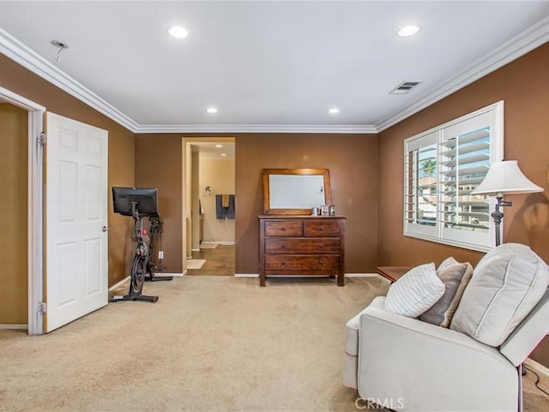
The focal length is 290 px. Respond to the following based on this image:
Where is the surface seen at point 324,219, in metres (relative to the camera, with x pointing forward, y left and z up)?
(4.27, -0.72, -0.20)

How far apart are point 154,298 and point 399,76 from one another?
3673mm

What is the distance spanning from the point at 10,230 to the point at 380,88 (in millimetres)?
4004

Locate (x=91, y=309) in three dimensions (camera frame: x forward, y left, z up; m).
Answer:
(3.10, 2.01, -1.13)

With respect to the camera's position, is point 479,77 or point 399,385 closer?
point 399,385

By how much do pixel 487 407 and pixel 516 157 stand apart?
189 centimetres

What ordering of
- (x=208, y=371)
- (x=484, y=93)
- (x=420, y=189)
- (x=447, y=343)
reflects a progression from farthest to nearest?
(x=420, y=189) → (x=484, y=93) → (x=208, y=371) → (x=447, y=343)

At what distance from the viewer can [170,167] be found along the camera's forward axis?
4.74m

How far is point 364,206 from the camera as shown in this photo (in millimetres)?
4921

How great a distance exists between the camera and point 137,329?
9.00 ft

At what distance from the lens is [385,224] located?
4659 millimetres

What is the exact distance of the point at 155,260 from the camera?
15.5 ft

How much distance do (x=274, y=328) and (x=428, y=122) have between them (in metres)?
2.94

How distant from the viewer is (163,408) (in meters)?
1.68

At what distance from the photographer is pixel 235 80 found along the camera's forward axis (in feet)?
9.71

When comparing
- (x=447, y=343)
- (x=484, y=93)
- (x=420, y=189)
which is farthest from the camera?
(x=420, y=189)

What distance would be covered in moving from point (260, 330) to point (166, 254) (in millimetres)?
2605

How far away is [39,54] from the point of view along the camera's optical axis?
7.82 feet

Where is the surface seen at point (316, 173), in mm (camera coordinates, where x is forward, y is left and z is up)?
(4810, -685, 536)

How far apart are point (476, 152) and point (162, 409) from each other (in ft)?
10.6

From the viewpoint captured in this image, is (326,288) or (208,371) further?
(326,288)

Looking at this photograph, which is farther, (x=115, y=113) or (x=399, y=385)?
(x=115, y=113)

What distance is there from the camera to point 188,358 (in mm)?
2243
